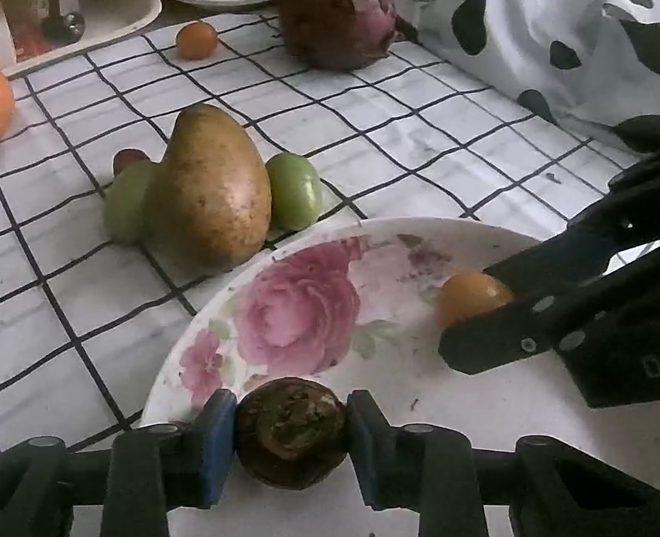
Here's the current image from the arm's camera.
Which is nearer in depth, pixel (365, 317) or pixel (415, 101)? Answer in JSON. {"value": "pixel (365, 317)"}
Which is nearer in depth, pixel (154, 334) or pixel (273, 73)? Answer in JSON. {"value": "pixel (154, 334)"}
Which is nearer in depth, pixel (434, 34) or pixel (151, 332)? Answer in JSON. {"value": "pixel (151, 332)"}
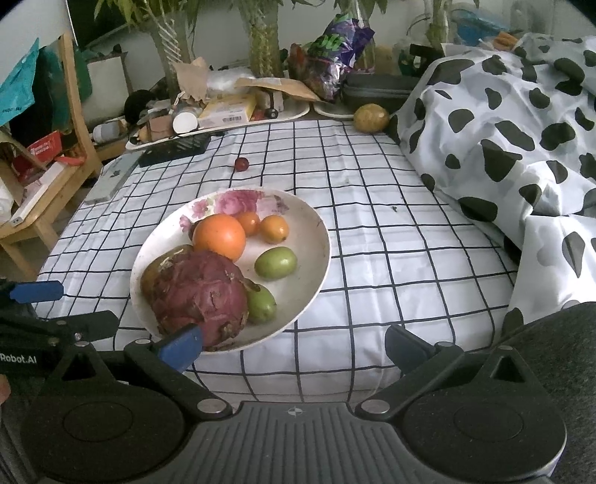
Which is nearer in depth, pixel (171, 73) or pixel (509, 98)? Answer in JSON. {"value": "pixel (509, 98)"}
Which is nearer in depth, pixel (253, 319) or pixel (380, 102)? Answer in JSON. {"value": "pixel (253, 319)"}
